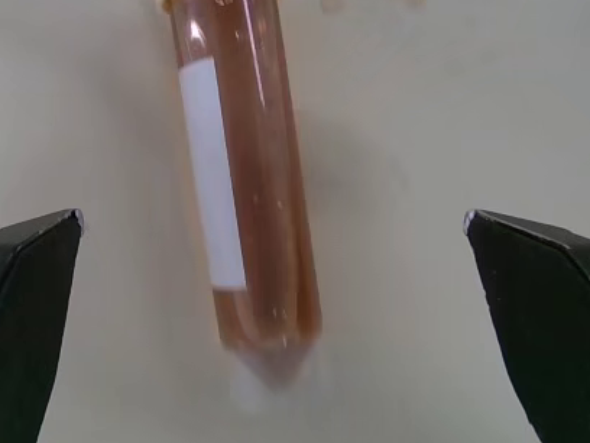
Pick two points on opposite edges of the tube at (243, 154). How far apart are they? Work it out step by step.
Physical span ≈ 2.8 cm
Opposite edges: (192, 160), (298, 149)
Apparent span = √((298 − 192)² + (160 − 149)²) = 107 px
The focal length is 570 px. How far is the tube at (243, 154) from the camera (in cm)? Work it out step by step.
Distance from the camera = focal length × physical span / apparent span = 570 × 2.8 / 107 = 14.9 cm
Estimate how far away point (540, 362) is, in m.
0.081
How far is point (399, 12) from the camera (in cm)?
16.0
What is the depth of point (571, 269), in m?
0.075
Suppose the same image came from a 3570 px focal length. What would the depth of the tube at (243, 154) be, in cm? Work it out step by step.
Distance from the camera = focal length × physical span / apparent span = 3570 × 2.8 / 107 = 93.4 cm
